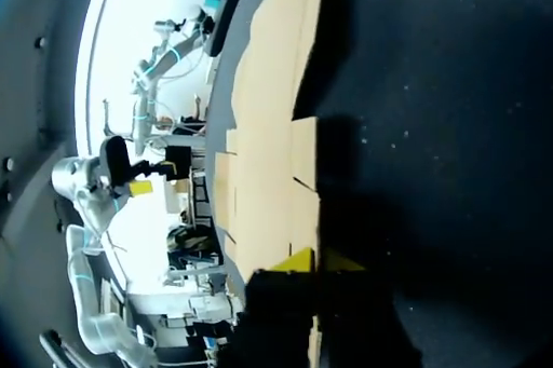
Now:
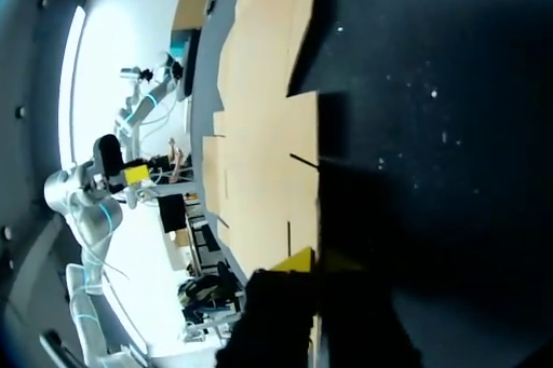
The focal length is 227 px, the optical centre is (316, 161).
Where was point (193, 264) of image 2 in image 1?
[188, 212]
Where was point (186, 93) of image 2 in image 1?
[213, 51]
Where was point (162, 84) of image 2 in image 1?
[189, 39]
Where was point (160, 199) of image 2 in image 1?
[168, 148]
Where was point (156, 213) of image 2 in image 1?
[161, 155]
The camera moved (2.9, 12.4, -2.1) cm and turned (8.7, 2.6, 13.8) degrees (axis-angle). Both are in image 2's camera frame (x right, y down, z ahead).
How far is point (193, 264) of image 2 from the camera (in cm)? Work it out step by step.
Same point in image 1: (188, 212)
Lens distortion: too large to triangulate
Depth by eye ≈ 249.9 cm
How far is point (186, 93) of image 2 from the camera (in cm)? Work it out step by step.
Same point in image 1: (213, 51)
Lens distortion: too large to triangulate
Depth by eye ≈ 110.7 cm
